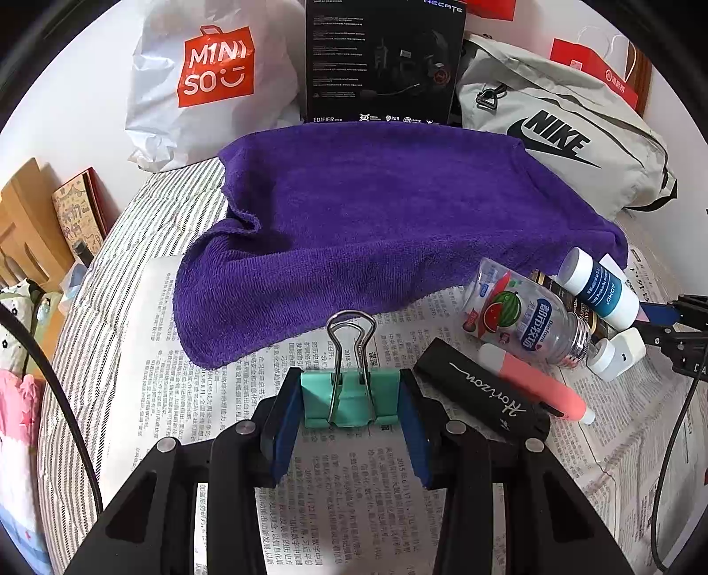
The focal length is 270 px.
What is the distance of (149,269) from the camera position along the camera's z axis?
16.3 cm

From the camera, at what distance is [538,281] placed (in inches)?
6.04

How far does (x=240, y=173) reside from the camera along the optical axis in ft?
0.58

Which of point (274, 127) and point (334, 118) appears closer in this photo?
point (274, 127)

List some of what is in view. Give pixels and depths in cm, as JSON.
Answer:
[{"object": "green binder clip", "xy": [350, 398], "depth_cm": 10.8}, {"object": "newspaper", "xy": [354, 509], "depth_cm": 8.9}]

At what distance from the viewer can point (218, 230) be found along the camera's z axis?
125 mm

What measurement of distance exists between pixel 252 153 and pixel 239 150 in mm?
13

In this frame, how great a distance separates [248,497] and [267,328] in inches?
3.48

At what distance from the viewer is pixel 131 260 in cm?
17.3

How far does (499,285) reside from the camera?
0.393 feet

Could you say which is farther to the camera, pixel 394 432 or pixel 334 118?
pixel 334 118

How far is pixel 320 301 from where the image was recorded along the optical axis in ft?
0.43

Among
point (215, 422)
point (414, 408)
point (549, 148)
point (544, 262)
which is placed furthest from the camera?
point (549, 148)

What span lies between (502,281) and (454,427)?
8.0cm

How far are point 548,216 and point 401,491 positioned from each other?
282 millimetres

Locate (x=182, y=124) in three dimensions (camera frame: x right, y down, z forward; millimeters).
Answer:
(-190, -207, 212)

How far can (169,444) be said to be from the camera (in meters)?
0.06

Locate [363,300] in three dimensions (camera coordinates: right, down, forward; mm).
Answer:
(7, -3, 139)
